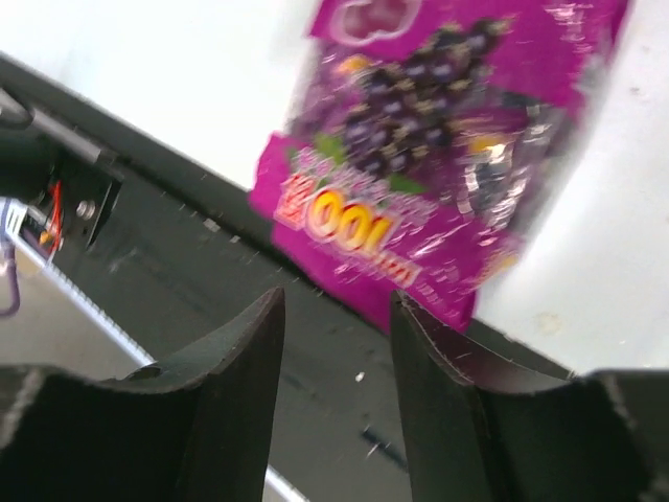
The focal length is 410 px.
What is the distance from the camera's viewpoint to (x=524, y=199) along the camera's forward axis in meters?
0.160

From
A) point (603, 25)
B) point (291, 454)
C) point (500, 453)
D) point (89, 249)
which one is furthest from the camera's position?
point (89, 249)

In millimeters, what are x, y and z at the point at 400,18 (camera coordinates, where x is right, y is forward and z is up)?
(27, 178, 102)

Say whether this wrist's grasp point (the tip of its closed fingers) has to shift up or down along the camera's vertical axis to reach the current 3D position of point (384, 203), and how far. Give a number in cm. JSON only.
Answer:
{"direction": "up", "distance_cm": 3.8}

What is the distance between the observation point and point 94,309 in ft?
1.158

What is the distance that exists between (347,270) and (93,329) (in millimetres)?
270

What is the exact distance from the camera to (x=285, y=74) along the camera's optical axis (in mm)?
289

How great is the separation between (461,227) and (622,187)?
98mm

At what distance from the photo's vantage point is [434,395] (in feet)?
0.270

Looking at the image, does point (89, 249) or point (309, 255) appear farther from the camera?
point (89, 249)

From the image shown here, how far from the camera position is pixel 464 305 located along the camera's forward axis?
0.581 feet

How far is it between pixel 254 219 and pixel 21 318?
0.977ft

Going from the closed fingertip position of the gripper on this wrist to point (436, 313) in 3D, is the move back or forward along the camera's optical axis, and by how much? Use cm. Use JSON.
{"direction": "forward", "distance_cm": 3.4}

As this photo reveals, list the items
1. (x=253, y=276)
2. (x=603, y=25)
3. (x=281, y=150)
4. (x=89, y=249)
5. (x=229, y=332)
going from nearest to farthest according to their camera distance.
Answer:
1. (x=229, y=332)
2. (x=603, y=25)
3. (x=281, y=150)
4. (x=253, y=276)
5. (x=89, y=249)

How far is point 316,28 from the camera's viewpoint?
0.660ft

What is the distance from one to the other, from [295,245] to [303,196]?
28 millimetres

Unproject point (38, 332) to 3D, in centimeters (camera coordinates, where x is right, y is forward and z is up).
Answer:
(-29.4, 39.3, -8.1)

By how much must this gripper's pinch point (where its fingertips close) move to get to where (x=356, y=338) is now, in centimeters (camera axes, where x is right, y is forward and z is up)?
(1.2, 10.1, -3.7)

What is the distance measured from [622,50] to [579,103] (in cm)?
8.0

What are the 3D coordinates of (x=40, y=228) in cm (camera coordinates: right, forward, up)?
(-29.3, 39.5, 2.1)

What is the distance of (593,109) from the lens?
0.206 metres

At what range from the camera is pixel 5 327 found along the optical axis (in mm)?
418

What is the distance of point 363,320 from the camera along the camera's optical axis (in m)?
0.250

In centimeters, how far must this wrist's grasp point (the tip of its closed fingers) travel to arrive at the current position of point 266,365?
4.3

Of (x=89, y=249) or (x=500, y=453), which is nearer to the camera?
(x=500, y=453)

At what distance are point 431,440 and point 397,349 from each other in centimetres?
4.8

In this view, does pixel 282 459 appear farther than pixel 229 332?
Yes
